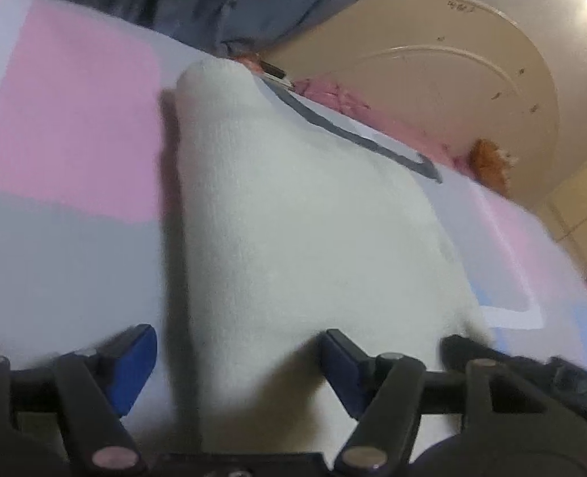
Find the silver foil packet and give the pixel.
There isn't a silver foil packet in this view.
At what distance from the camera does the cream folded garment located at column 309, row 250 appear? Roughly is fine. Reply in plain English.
0.18 m, roughly.
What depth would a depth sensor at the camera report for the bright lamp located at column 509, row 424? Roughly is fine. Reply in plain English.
I can't find the bright lamp in this picture.
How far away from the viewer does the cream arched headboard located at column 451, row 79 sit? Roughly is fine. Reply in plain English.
1.43 m.
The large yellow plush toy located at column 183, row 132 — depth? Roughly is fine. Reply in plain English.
I can't find the large yellow plush toy in this picture.
